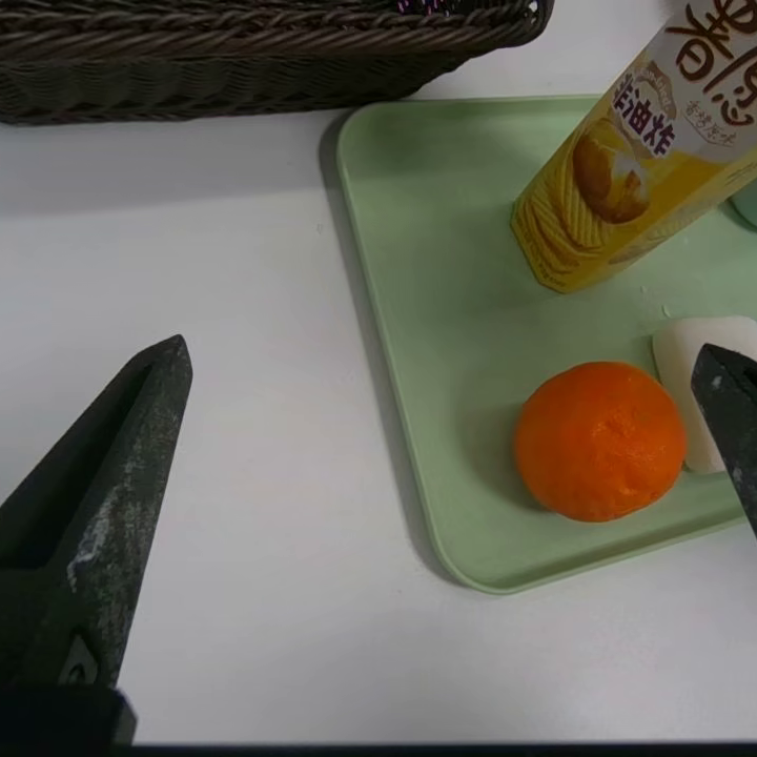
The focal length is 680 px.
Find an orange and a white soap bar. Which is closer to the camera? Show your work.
Orange: at (600, 437), depth ≈ 28.5 cm
White soap bar: at (675, 353), depth ≈ 36.7 cm
Depths: 28.5 < 36.7
Closer: orange
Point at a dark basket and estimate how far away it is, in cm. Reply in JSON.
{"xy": [54, 61], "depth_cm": 24.9}
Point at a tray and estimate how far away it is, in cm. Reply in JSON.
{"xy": [484, 332], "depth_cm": 36.2}
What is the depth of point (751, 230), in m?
0.436
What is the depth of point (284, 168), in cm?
35.9
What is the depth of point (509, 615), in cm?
32.7
